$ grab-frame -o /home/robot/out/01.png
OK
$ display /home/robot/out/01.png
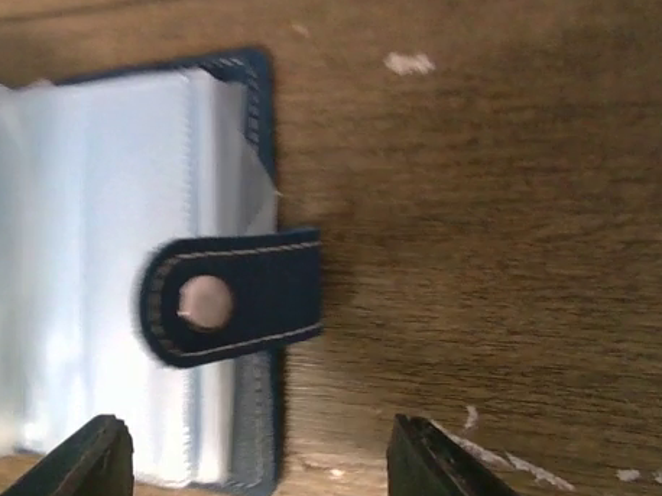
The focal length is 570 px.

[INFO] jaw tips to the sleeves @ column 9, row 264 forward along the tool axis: 51 millimetres
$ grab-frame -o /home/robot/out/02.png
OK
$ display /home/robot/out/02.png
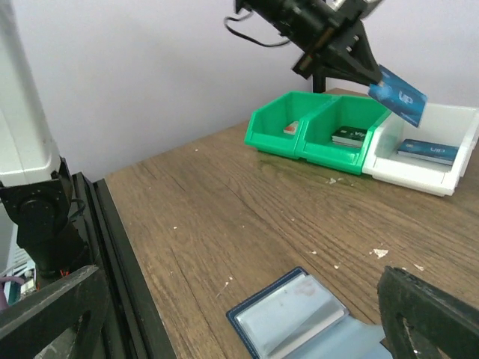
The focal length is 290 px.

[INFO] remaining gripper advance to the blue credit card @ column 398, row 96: 312 millimetres
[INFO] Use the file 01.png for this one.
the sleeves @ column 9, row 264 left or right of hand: left
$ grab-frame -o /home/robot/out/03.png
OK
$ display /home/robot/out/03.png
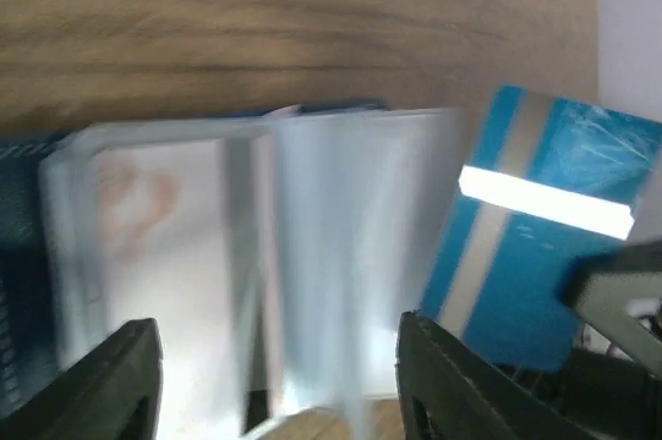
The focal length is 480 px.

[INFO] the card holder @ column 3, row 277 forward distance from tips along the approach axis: 7 millimetres
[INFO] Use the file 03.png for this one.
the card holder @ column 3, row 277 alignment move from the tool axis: 56 millimetres left and 11 millimetres up
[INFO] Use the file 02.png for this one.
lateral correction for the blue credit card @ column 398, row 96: right
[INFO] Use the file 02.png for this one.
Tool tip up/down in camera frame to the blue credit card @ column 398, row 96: up
